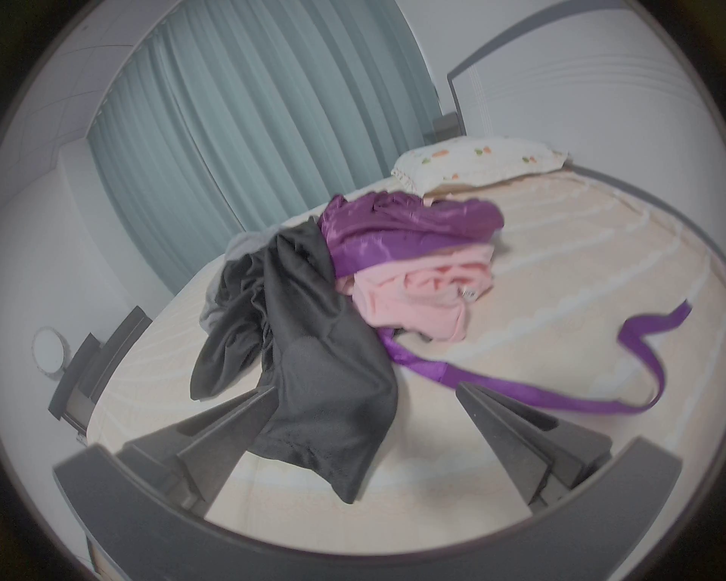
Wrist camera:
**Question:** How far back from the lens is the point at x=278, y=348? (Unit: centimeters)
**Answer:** 19.3 cm.

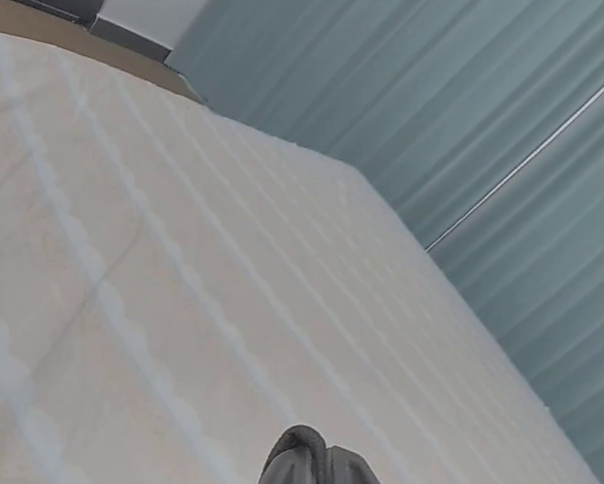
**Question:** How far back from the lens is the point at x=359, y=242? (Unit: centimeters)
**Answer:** 67.4 cm.

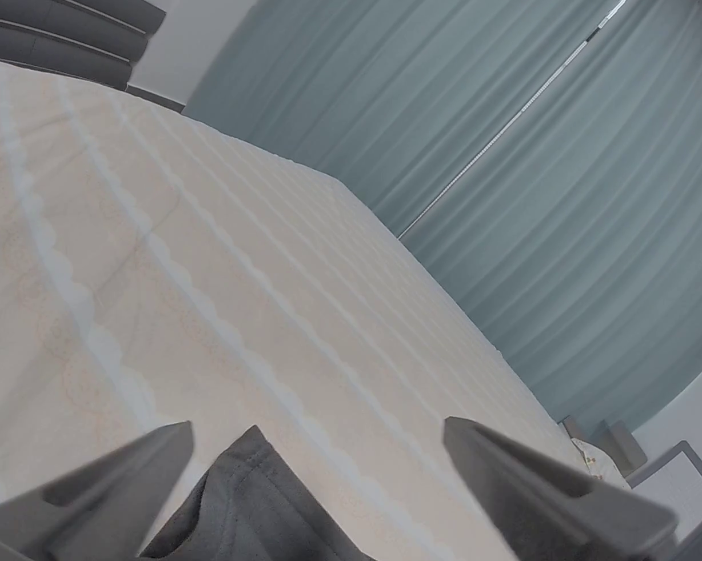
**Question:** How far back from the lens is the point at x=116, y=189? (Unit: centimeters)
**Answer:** 18.7 cm.

